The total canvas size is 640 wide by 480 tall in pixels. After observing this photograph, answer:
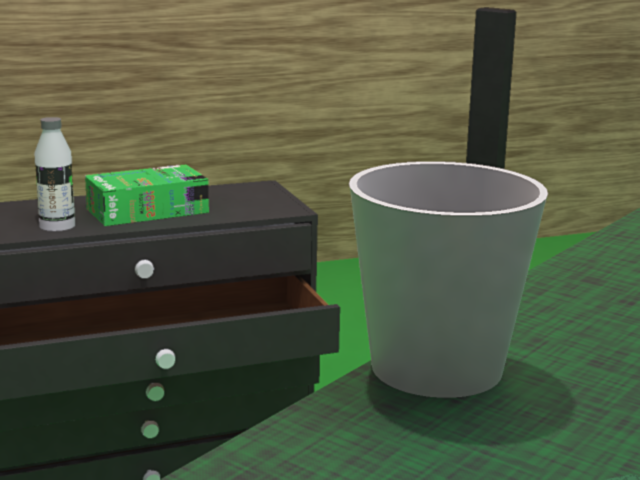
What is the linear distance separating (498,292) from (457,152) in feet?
8.268

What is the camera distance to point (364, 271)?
1.495 ft

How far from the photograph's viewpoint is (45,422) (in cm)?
158.5

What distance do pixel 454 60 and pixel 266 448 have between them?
8.261 ft

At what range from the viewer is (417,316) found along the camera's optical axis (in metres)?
0.440

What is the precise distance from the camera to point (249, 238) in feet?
5.475

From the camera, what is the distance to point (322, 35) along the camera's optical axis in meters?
2.679

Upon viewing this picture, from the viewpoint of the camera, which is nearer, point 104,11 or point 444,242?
point 444,242

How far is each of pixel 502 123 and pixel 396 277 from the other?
1.562m

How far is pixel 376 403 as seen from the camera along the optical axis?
44.9 centimetres

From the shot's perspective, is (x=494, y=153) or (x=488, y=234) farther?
(x=494, y=153)

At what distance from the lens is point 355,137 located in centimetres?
280.0

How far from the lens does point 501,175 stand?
48.2cm

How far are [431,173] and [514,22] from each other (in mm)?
1488

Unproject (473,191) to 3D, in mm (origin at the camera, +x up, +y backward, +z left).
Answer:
(23, -492, -72)

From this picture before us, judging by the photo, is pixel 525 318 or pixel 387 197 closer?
pixel 387 197

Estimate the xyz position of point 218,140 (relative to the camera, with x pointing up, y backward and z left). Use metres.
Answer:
(0.252, -2.666, 0.257)
